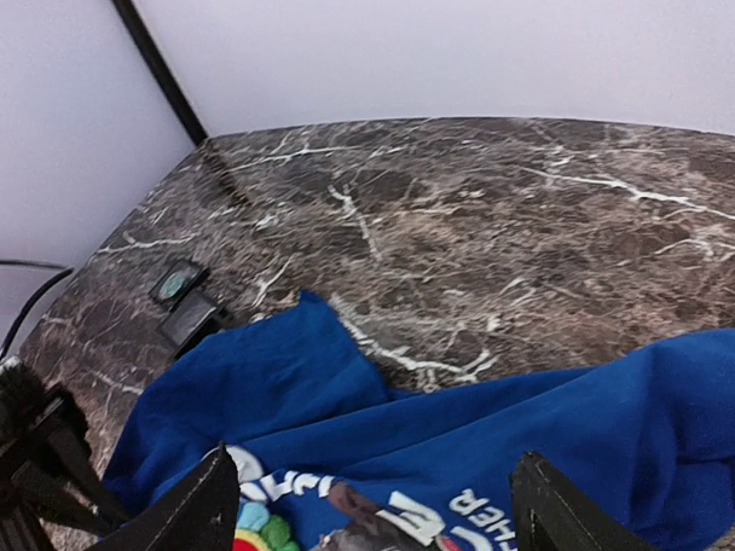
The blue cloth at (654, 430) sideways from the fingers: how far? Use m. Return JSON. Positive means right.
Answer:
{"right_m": 0.130}
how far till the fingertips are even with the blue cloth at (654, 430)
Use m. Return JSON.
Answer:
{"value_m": 0.043}
